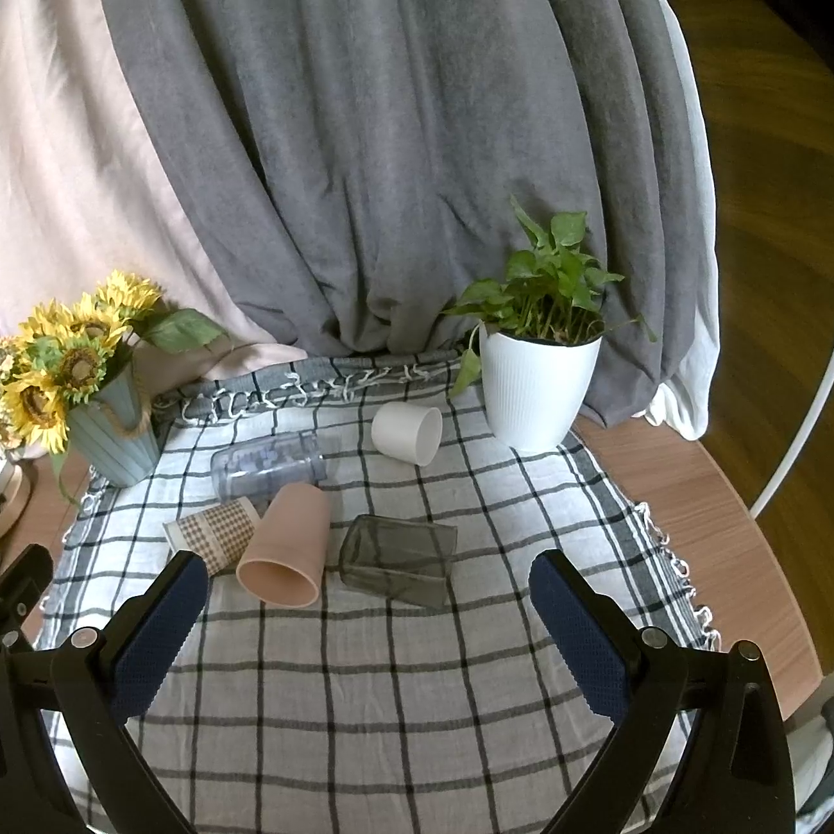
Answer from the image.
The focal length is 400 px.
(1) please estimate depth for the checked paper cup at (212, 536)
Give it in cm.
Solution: It's roughly 34.7cm from the lens.
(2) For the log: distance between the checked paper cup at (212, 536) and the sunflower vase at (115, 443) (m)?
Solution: Close to 0.218m.
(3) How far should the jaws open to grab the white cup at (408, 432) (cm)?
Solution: Probably around 8.4cm.
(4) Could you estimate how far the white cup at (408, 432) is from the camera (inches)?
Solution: 16.6in or so.
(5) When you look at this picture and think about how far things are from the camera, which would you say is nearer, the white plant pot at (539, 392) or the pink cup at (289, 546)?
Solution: The pink cup is closest.
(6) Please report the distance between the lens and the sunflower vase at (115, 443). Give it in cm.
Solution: Roughly 43.7cm from the viewpoint.
